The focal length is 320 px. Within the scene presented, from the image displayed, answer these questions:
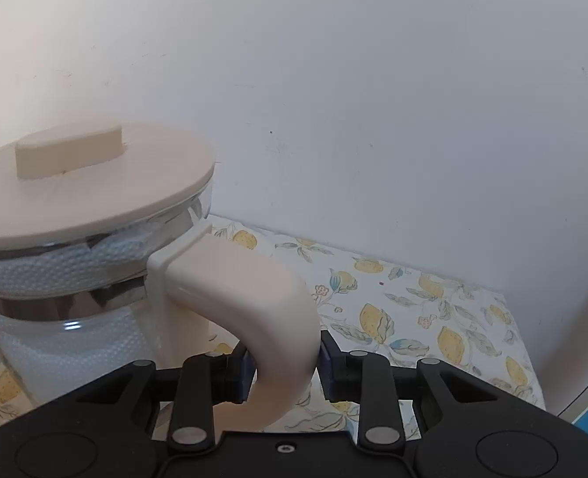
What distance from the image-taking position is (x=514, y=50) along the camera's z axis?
27.8 centimetres

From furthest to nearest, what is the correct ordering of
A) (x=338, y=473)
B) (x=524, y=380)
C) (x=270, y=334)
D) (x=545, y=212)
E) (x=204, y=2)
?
(x=545, y=212) > (x=204, y=2) > (x=524, y=380) > (x=270, y=334) > (x=338, y=473)

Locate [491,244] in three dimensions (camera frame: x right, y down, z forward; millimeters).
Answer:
(280, 3, 405)

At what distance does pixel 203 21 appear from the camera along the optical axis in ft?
1.103

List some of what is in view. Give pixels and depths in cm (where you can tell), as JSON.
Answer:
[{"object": "jug", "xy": [70, 344]}, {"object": "white wall", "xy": [377, 94], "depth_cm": 34.9}]

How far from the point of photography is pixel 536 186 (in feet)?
1.149

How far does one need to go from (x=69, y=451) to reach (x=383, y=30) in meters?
0.414

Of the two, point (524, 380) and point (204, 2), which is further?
point (204, 2)

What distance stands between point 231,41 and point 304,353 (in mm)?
379

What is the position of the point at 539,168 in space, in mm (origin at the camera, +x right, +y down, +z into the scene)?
(327, -101, 338)

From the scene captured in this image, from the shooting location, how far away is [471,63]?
0.303m

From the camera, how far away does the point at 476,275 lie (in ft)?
1.410

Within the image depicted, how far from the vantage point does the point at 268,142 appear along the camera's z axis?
1.325 feet

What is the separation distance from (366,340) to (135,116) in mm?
426

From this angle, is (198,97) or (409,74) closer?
(409,74)

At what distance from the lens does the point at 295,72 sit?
35.4cm

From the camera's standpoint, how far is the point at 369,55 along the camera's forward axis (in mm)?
328

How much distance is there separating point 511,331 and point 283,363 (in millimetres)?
387
